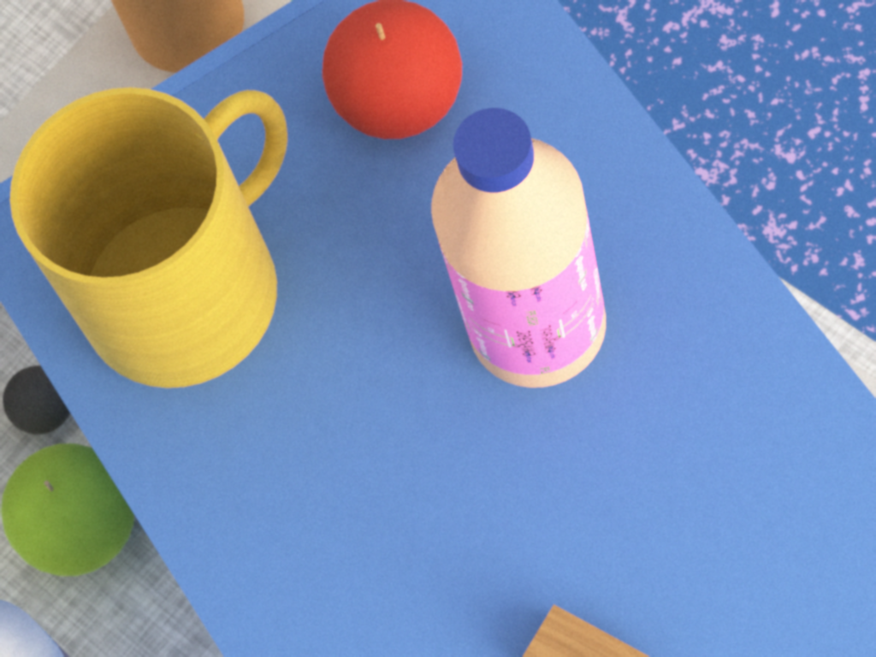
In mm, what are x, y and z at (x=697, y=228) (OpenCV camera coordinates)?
(116, -45, 1128)

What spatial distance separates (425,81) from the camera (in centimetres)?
112.1

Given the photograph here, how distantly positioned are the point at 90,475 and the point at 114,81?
0.937 feet

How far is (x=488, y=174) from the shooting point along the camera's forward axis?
37.64 inches

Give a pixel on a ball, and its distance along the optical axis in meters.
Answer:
(33, 402), 1.425 meters

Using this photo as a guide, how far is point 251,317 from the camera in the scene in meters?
1.11

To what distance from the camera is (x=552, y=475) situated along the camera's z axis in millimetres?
1092

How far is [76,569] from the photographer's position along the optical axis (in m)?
1.38

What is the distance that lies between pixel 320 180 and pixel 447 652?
0.23 meters

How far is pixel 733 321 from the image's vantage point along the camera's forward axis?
1108 millimetres

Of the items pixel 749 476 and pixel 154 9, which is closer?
pixel 749 476

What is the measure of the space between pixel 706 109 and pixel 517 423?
136.7 centimetres

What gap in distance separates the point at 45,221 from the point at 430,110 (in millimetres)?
179

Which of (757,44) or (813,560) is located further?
(757,44)

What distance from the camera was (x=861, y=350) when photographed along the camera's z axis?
141.0cm

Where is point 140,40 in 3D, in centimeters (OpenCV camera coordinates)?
(-17.9, -17.3, 151.4)

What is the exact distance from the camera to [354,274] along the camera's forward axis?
3.748 ft
